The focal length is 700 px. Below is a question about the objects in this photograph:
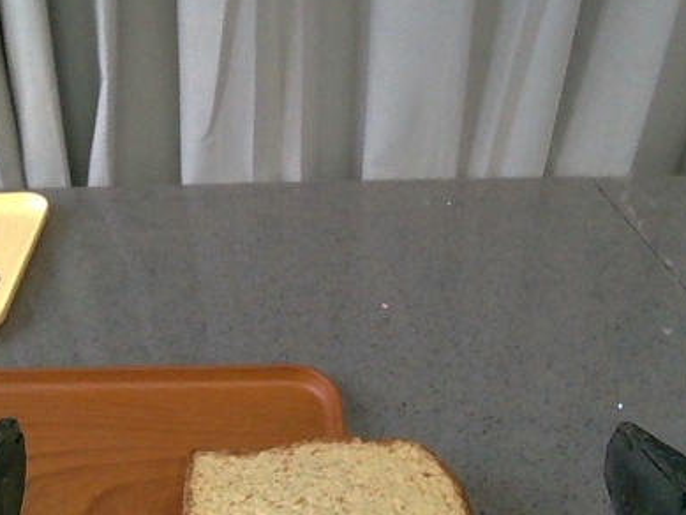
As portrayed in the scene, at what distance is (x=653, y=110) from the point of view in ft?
2.374

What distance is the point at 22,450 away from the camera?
93 mm

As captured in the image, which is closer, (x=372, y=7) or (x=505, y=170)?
(x=372, y=7)

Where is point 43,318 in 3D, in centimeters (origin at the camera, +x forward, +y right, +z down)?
(50.6, -22.6, 4.6)

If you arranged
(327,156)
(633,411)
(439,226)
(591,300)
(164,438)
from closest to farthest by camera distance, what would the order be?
(164,438), (633,411), (591,300), (439,226), (327,156)

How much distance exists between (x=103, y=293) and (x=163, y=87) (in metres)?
0.230

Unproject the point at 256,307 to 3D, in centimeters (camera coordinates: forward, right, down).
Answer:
(53.4, -6.7, 3.9)

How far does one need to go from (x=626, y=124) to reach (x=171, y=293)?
18.23 inches

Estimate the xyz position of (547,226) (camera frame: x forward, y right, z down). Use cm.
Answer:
(66.3, 18.3, -2.7)

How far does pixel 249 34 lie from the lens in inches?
24.09

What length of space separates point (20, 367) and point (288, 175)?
0.340 meters

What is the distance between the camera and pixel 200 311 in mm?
526

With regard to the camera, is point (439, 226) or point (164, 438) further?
point (439, 226)

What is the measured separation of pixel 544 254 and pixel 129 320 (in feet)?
1.145

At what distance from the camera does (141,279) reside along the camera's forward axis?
0.558m

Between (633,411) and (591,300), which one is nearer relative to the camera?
(633,411)

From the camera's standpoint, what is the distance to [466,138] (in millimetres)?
706

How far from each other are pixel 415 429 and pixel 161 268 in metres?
0.256

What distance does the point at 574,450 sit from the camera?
0.430m

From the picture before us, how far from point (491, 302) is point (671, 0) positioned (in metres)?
0.316

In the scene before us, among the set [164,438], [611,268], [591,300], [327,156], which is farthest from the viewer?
[327,156]

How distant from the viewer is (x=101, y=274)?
0.560 meters

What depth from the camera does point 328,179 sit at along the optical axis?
733 mm
